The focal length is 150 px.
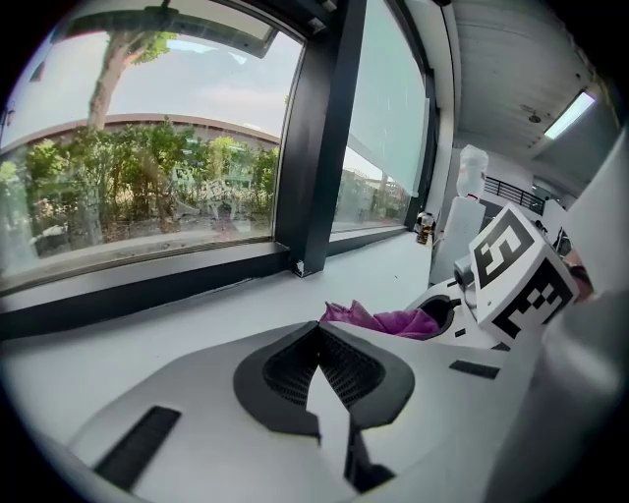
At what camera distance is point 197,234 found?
0.798 feet

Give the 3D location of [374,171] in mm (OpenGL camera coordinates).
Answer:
(282, 383, -647)

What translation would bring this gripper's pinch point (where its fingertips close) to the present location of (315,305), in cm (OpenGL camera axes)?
(-0.9, -4.1, -13.6)

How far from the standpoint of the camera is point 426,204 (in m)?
1.94

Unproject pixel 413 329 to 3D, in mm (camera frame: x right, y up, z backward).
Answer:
(108, -89, -139)

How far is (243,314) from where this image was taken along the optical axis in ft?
0.64

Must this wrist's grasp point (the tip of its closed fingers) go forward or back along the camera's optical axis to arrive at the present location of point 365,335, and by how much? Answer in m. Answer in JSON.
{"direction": "back", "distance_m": 0.034}

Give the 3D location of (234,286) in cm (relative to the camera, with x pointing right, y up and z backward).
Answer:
(-14.7, -6.5, -24.2)

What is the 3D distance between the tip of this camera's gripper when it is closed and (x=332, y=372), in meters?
0.04

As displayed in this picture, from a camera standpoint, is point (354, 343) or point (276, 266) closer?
point (354, 343)

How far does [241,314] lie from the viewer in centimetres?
19.3

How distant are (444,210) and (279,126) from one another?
2545 mm

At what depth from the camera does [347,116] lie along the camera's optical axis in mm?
232

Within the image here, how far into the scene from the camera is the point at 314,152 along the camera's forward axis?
0.23 meters

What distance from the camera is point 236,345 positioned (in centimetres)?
6.4

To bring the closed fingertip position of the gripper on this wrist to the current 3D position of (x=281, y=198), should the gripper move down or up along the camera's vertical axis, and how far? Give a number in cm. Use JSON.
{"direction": "up", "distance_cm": 16.7}

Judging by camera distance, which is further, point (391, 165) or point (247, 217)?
point (391, 165)

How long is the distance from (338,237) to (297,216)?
0.22 metres

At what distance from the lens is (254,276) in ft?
0.89

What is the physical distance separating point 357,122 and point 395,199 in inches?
29.17

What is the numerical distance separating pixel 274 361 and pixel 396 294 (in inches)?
12.97

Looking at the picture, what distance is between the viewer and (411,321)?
0.14m

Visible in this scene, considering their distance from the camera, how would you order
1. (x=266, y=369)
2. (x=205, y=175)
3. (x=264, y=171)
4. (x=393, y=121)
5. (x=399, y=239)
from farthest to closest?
(x=399, y=239) → (x=393, y=121) → (x=264, y=171) → (x=205, y=175) → (x=266, y=369)

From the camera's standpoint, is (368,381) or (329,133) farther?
(329,133)

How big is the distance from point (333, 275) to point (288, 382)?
11.41 inches

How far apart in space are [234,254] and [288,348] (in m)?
0.23

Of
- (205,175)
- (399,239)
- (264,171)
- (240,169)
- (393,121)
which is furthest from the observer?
(399,239)
